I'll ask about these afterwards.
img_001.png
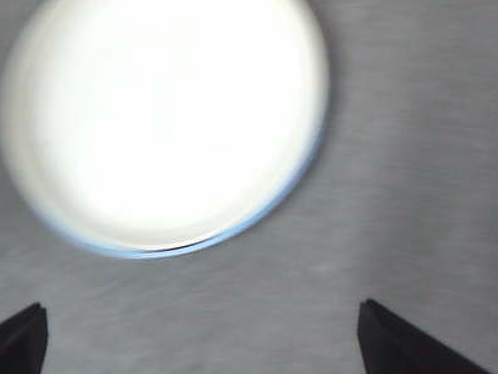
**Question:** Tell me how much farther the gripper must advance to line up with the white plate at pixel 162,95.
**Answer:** Roughly 0.276m.

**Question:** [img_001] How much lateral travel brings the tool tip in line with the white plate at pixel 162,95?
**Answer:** Best guess: 0.028m to the left.

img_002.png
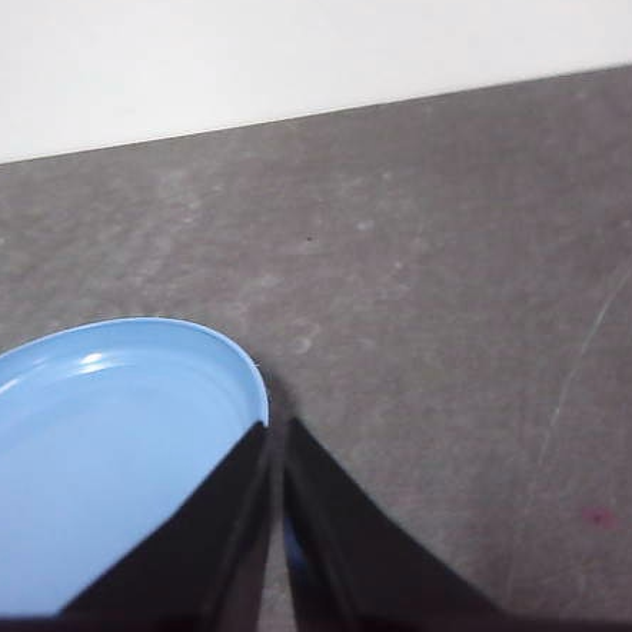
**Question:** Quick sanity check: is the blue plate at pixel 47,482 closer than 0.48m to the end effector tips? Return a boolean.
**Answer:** true

